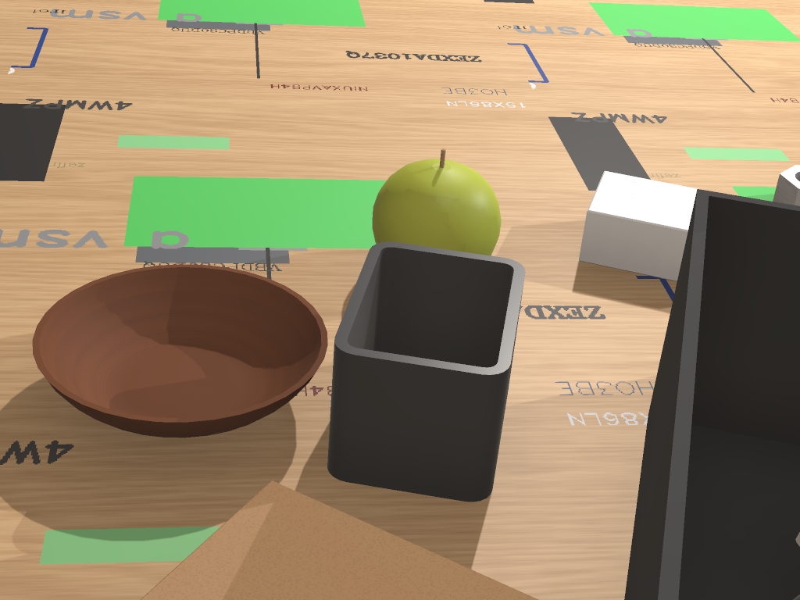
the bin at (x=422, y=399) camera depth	51 cm.
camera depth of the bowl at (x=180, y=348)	61 cm.
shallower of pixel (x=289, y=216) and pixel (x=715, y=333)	Pixel (x=715, y=333).
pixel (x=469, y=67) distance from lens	99 cm.
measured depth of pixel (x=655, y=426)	51 cm.
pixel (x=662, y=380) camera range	52 cm.
